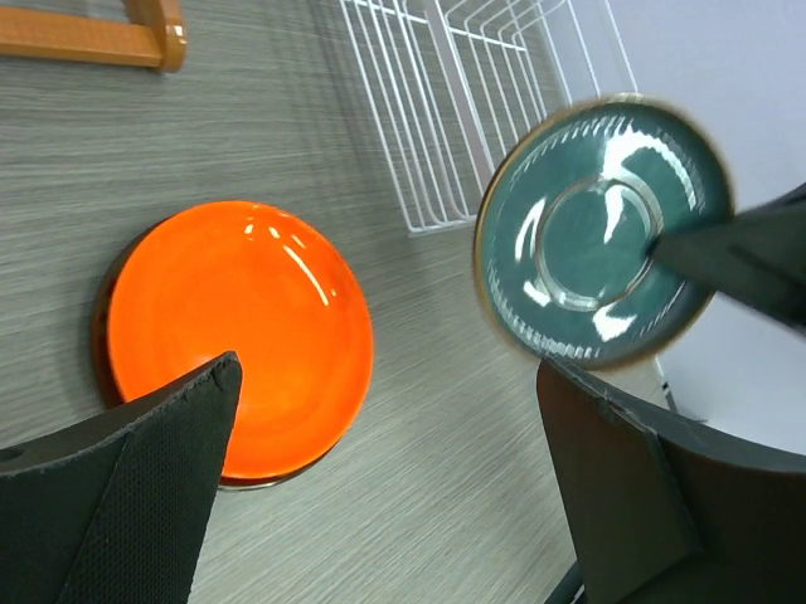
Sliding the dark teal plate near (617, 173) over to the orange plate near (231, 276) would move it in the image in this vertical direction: down.
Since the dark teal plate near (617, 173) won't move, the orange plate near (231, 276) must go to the right in the image to meet it.
